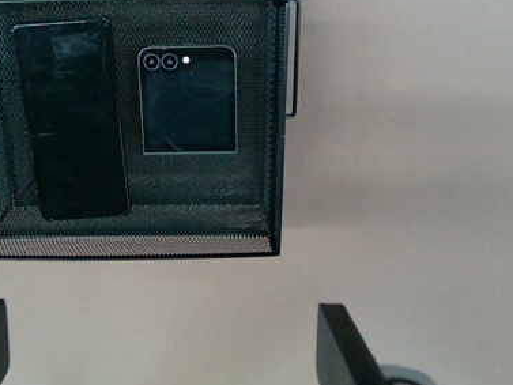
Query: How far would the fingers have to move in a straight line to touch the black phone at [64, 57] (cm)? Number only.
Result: 25.6
